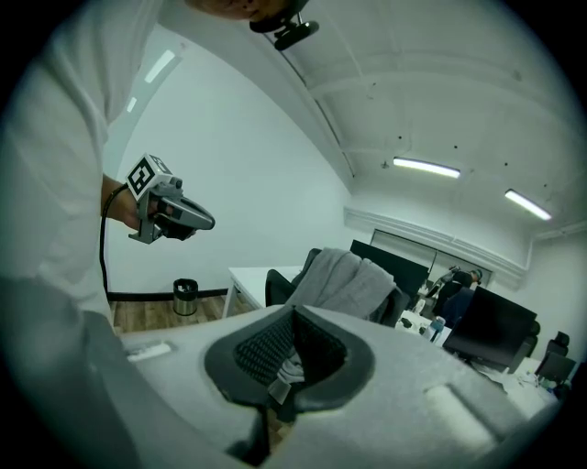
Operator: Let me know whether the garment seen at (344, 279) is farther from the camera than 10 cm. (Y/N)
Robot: Y
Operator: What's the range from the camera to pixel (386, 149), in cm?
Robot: roughly 248.7 cm
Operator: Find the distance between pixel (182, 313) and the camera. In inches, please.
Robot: roughly 44.9 in
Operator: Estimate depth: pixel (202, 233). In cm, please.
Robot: roughly 133.6 cm
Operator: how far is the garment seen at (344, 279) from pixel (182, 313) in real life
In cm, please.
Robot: roughly 175.4 cm
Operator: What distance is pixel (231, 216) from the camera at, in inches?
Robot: roughly 60.6 in
